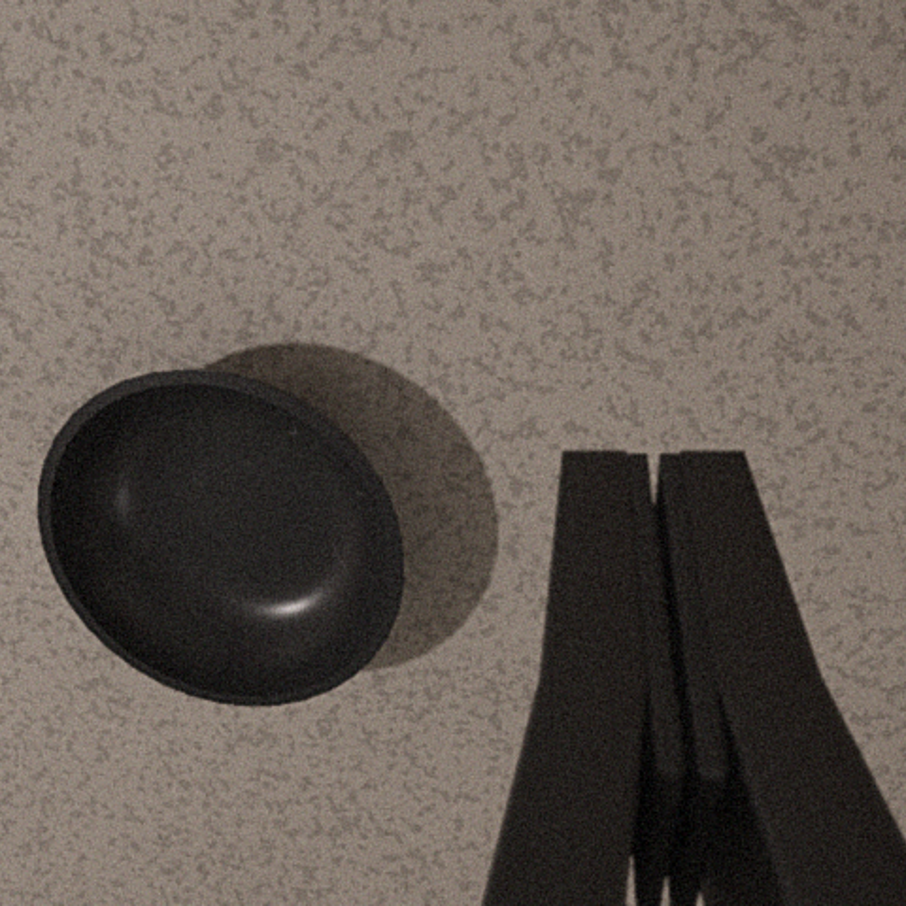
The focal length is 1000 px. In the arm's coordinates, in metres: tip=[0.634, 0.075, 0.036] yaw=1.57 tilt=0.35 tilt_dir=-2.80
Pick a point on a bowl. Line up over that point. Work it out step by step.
Bowl: pixel (221, 536)
Where the gripper would land: (662, 270)
Offset right in the image ≈ -0.103 m
Offset up in the image ≈ -0.066 m
Image right, in the arm's axes = (cos(yaw), sin(yaw)) = (cos(1.57), sin(1.57)) = (0.001, 1.000)
Image up, in the arm's axes = (-sin(yaw), cos(yaw)) = (-1.000, 0.001)
Move = offset right * image right + offset up * image up = -0.103 * (0.001, 1.000) + (-0.066) * (-1.000, 0.001) = (0.066, -0.103) m
Target = tip + move = (0.634, 0.075) + (0.066, -0.103) = (0.700, -0.028) m
Distance to move = sqrt(0.066^2 + (-0.103)^2) = 0.122 m
Lined up already (within 0.02 m)? 0.122 >= 0.02, so no
